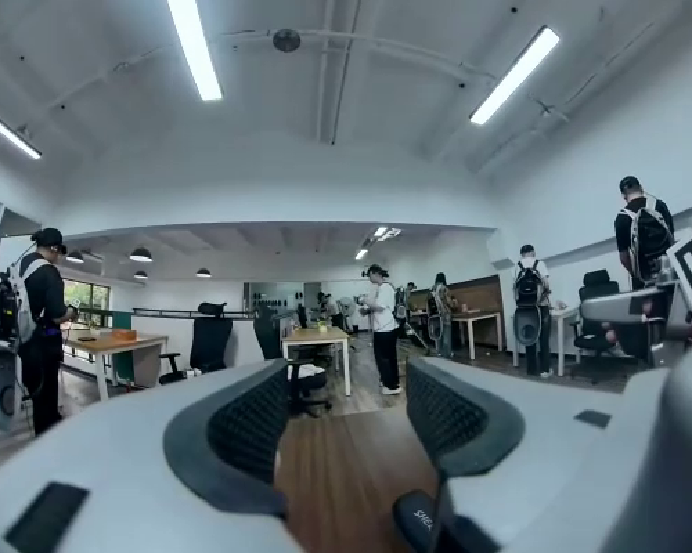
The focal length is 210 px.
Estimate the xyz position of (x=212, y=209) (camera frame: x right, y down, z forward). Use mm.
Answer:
(-1705, -826, 2307)

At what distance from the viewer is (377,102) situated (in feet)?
6.779

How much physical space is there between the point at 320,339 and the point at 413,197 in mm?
2266

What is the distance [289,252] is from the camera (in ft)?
17.694

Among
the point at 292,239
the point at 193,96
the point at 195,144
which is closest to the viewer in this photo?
the point at 193,96

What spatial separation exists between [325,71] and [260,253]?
4.547 m

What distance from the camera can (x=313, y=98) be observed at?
6.659 ft

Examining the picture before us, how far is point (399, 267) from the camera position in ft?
19.517

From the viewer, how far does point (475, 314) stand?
3.602m

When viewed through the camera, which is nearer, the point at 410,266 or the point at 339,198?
the point at 339,198

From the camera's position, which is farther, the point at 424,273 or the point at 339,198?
the point at 424,273

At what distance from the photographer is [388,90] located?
1.871m

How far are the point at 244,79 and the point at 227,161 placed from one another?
1.100 metres

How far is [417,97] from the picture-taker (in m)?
1.933

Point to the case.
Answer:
(422, 523)

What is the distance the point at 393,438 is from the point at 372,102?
3030mm

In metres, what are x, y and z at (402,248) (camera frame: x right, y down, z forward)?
(1.638, -0.818, 5.919)

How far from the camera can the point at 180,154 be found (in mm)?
2283
